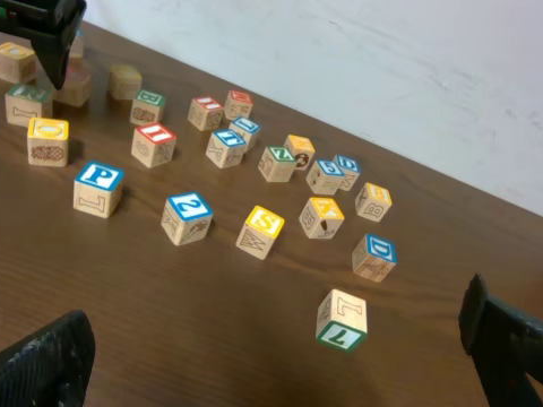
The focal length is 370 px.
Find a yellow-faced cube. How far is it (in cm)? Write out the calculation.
Location: (264, 224)
Edges: (249, 253), (270, 212)
Apparent size = √((270 − 249)² + (253 − 212)²) = 46 px
Actual size ≈ 4.1 cm
Distance from the camera = focal length × actual size ÷ apparent size = 370 × 4.1 ÷ 46 = 33.0 cm
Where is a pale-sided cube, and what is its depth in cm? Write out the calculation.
Location: (342, 327)
Edges: (333, 347), (351, 296)
Apparent size = √((351 − 333)² + (347 − 296)²) = 54 px
Actual size ≈ 4.2 cm
Distance from the camera = focal length × actual size ÷ apparent size = 370 × 4.2 ÷ 54 = 28.8 cm
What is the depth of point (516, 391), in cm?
7.9
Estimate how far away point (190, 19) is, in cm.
55.9
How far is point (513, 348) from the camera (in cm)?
7.5
